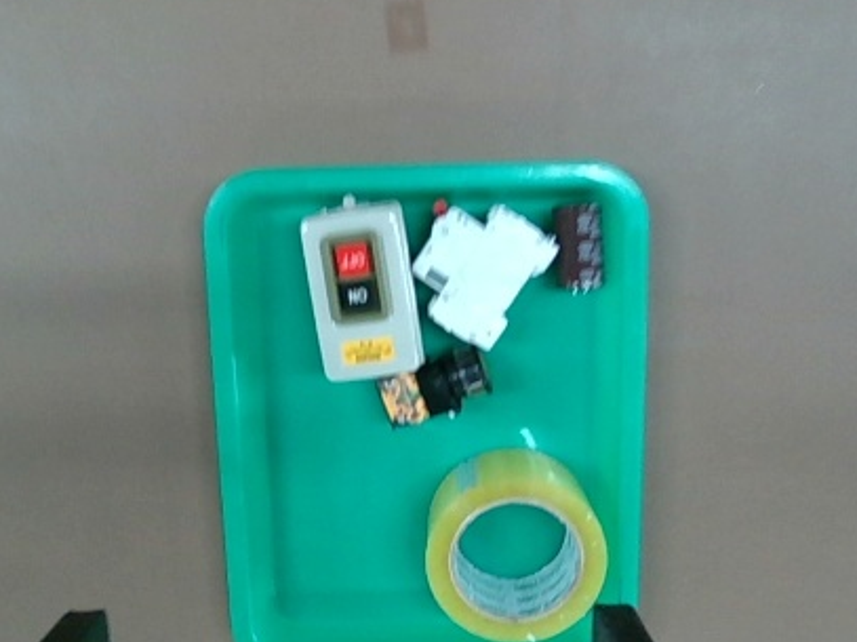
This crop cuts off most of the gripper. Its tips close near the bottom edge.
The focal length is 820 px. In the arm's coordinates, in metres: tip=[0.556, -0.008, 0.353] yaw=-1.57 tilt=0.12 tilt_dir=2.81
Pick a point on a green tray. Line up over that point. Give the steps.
Green tray: at (327, 485)
Where the gripper would land: (409, 315)
Error right in the picture ≈ -0.058 m
Error up in the picture ≈ -0.123 m
Picture right, in the arm's axes = (cos(yaw), sin(yaw)) = (cos(-1.57), sin(-1.57)) = (0.001, -1.000)
Picture up, in the arm's axes = (-sin(yaw), cos(yaw)) = (1.000, 0.001)
Move = error right × picture right + error up × picture up = -0.058 × (0.001, -1.000) + (-0.123) × (1.000, 0.001) = (-0.123, 0.058) m
Goal = tip + move = (0.556, -0.008) + (-0.123, 0.058) = (0.433, 0.050) m
Distance to move = √((-0.123)² + 0.058²) = 0.136 m
Lined up already (within 0.02 m)? 0.136 ≥ 0.02, so no
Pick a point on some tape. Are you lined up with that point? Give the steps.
Tape: at (533, 605)
Where the gripper would land: (409, 315)
Error right in the picture ≈ 0.075 m
Error up in the picture ≈ -0.190 m
Picture right, in the arm's axes = (cos(yaw), sin(yaw)) = (cos(-1.57), sin(-1.57)) = (0.001, -1.000)
Picture up, in the arm's axes = (-sin(yaw), cos(yaw)) = (1.000, 0.001)
Move = error right × picture right + error up × picture up = 0.075 × (0.001, -1.000) + (-0.190) × (1.000, 0.001) = (-0.190, -0.075) m
Goal = tip + move = (0.556, -0.008) + (-0.190, -0.075) = (0.366, -0.083) m
Distance to move = √((-0.190)² + (-0.075)²) = 0.204 m
Lined up (within 0.02 m)? 0.204 ≥ 0.02, so no
